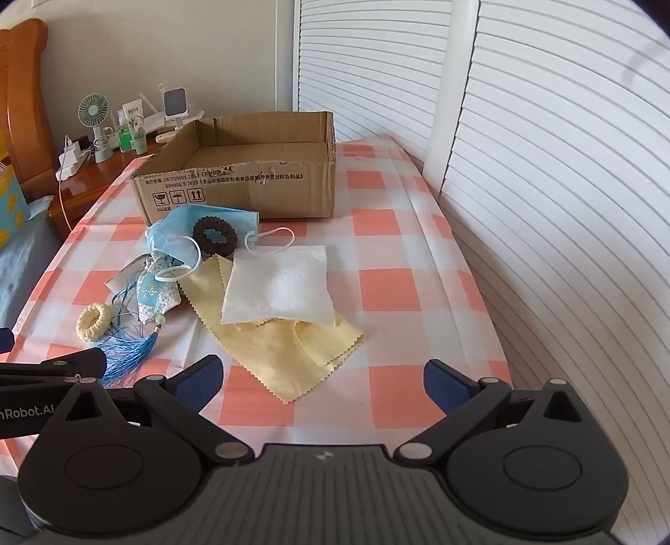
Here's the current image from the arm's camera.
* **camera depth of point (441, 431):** 6.2 centimeters.
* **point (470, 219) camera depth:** 44.1 centimeters.
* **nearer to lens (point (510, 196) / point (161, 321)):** Point (161, 321).
